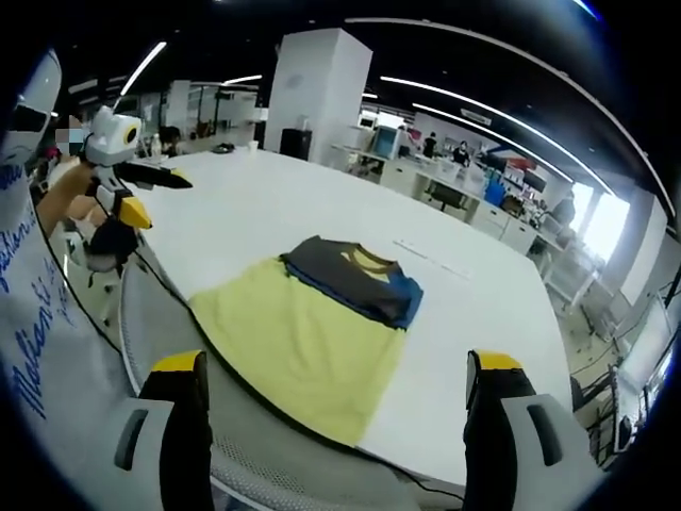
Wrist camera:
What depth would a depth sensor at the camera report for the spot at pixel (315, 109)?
2.52 m
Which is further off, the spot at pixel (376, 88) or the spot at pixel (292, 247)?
the spot at pixel (376, 88)
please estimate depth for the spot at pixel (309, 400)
0.27 m
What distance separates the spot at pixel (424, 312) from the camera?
0.47 m
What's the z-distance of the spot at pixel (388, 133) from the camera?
2.28 m
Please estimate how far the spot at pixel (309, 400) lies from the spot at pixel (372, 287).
0.29 m
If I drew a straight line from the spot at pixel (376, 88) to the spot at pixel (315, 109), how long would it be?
3.88 m
